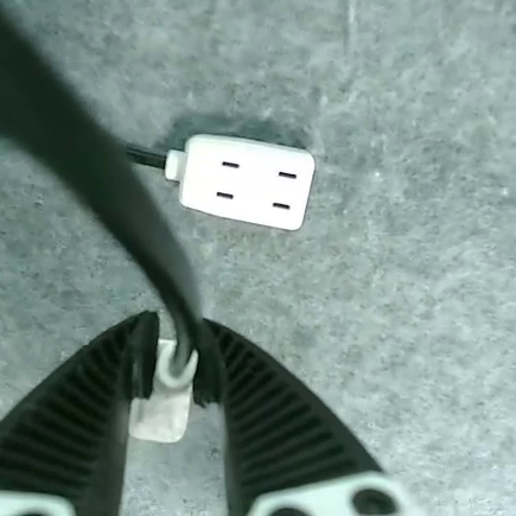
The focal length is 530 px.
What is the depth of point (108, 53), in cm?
20.5
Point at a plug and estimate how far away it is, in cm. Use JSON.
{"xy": [233, 178], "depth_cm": 20.1}
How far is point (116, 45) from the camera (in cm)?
20.4
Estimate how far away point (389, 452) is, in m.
0.254
